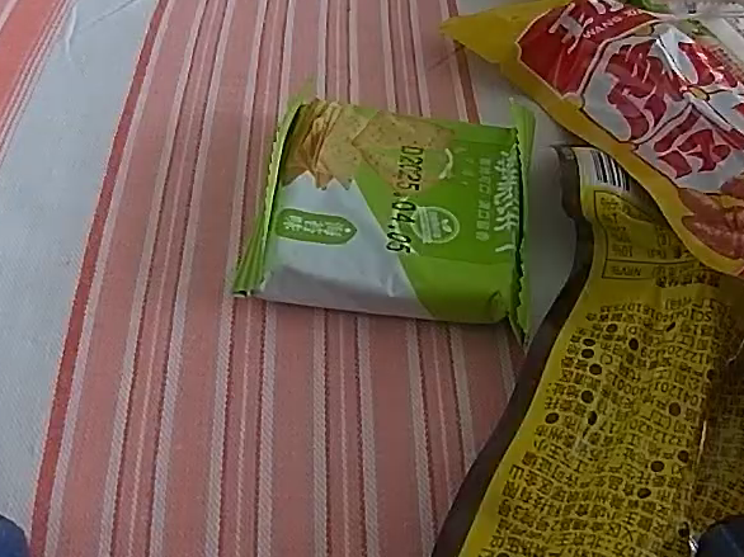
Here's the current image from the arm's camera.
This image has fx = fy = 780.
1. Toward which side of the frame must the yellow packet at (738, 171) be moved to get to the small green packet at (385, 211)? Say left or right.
left
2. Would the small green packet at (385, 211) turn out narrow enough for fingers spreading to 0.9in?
no
